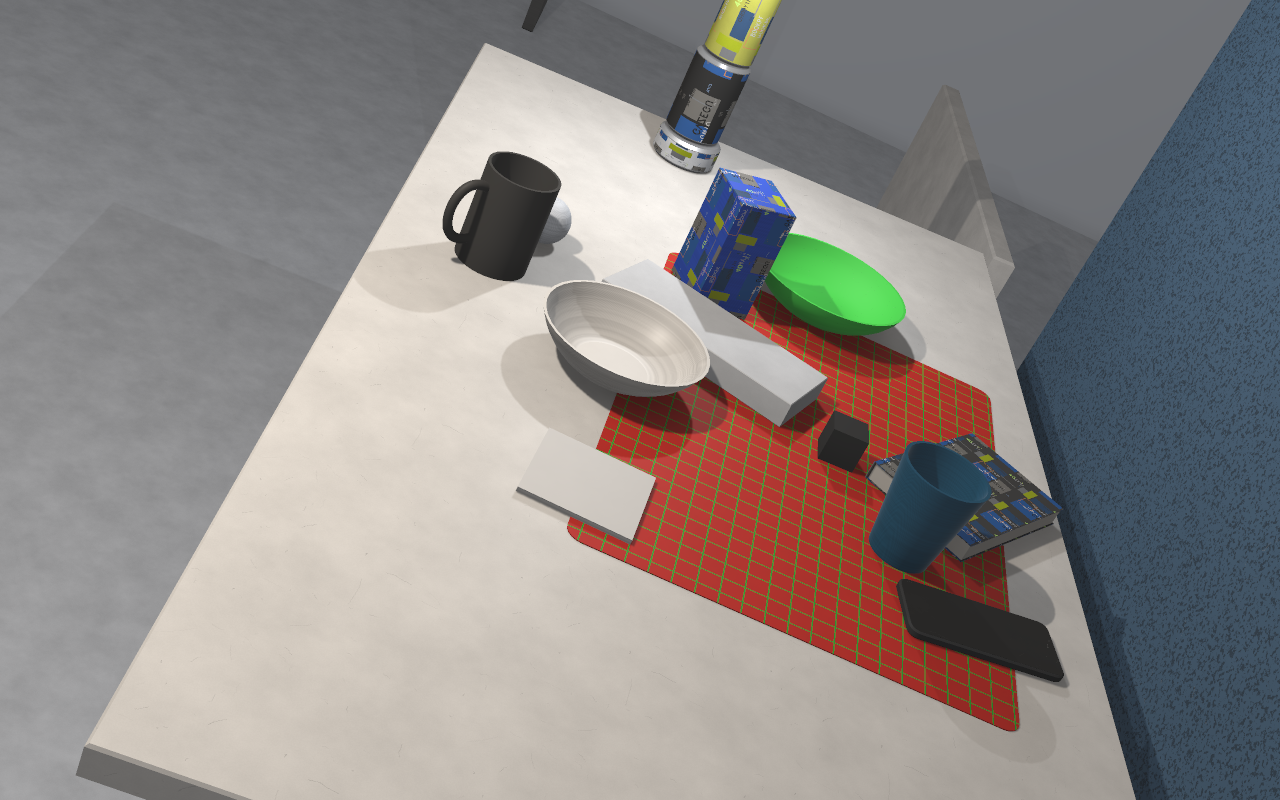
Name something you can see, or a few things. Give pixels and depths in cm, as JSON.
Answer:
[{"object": "bowl", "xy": [833, 288], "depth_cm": 179.4}, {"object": "block", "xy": [843, 441], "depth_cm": 145.4}]

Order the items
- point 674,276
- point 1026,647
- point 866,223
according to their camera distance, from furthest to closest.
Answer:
point 866,223, point 674,276, point 1026,647

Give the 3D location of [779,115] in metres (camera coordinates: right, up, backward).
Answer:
(0.432, 0.881, -4.660)

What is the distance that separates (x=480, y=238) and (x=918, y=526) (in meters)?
0.51

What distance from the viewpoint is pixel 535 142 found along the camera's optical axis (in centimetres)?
182.7

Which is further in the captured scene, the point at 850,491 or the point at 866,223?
the point at 866,223

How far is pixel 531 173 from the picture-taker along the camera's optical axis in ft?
5.00

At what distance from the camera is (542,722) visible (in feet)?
3.36

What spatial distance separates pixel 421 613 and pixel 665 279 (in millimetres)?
621

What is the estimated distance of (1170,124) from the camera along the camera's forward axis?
4675 mm

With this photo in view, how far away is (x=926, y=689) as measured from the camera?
1.23m

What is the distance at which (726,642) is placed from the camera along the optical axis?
3.857 feet

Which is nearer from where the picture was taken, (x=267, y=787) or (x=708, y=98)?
(x=267, y=787)

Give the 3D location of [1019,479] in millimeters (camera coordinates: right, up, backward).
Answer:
(391, -82, -1553)

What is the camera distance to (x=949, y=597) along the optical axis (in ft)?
4.39

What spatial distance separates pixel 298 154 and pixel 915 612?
223.9 centimetres

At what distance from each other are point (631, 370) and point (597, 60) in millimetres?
3115

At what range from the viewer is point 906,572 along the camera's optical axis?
1.36 m
